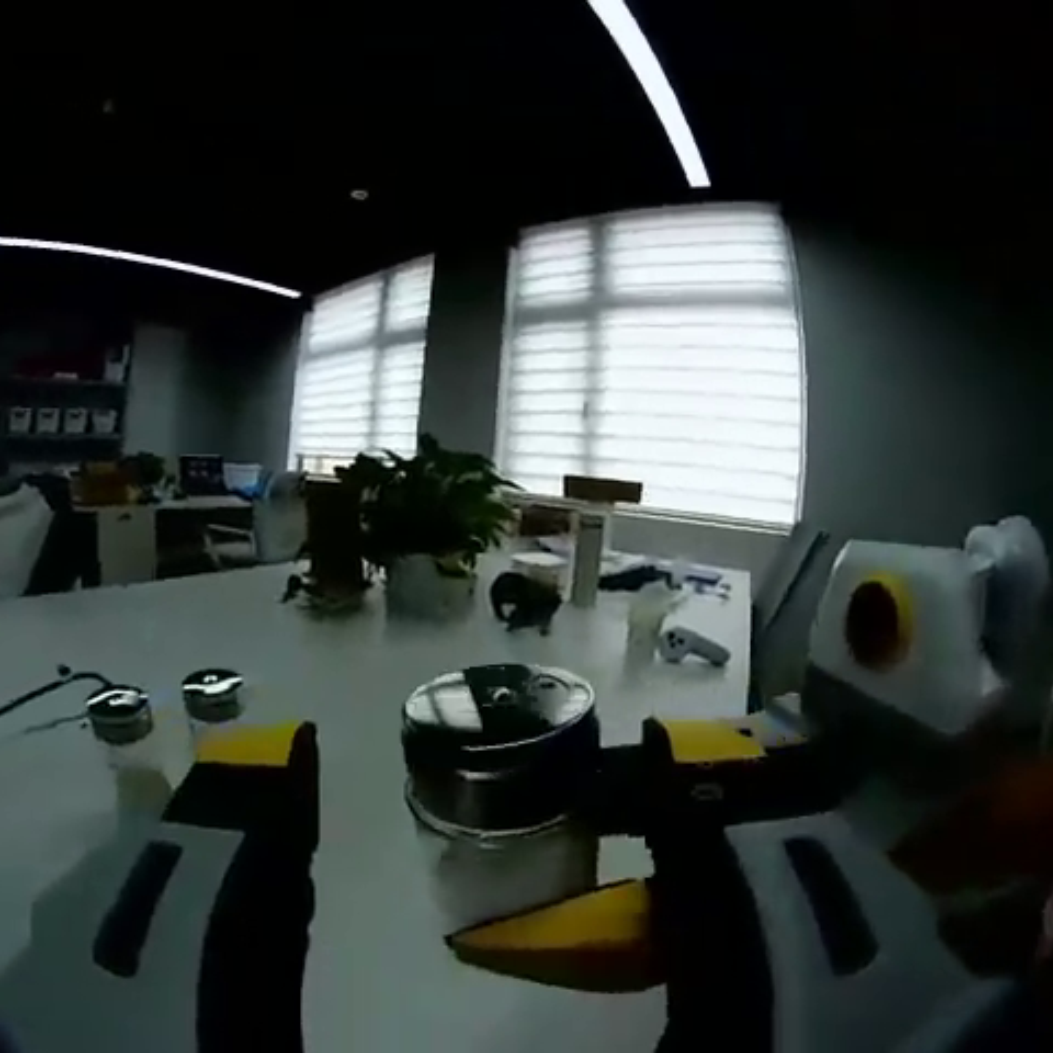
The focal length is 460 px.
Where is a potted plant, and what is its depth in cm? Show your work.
Location: (433, 505)
Edges: (417, 455), (463, 608)
Size in pixels = sqrt((463 - 417)^2 + (608 - 455)^2) = 160 px
True size ≈ 33.0 cm
Depth = focal length * true size / size in pixels = 460 * 33.0 / 160 = 94.9 cm
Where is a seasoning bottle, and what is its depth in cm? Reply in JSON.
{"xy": [209, 689], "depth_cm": 29.4}
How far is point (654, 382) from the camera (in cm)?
220.5
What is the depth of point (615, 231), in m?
2.24
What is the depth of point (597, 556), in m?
1.08
